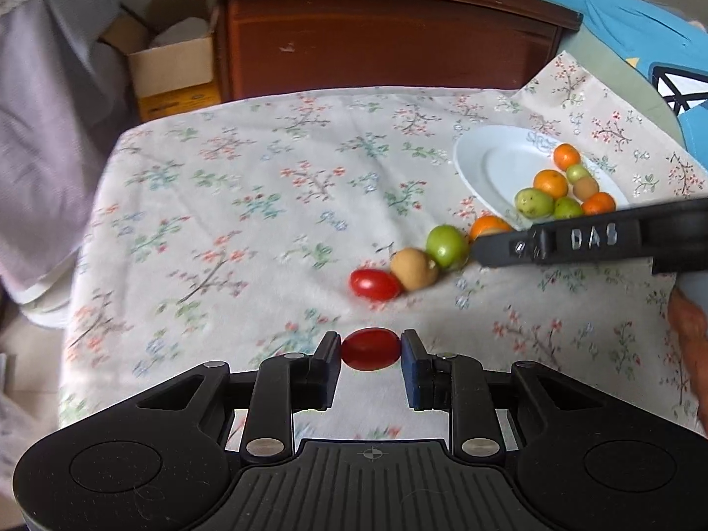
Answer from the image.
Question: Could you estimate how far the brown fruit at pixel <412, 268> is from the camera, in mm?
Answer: Approx. 227 millimeters.

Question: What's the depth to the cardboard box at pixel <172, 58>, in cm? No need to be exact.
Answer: Approx. 40 centimeters.

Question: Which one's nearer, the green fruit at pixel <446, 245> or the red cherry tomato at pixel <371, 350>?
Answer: The red cherry tomato.

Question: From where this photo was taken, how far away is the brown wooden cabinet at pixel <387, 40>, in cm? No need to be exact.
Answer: Approx. 37 centimeters.

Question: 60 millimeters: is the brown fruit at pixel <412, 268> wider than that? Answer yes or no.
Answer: No.

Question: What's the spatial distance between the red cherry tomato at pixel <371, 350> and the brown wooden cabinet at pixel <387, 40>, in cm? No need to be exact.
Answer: Approx. 36 centimeters.

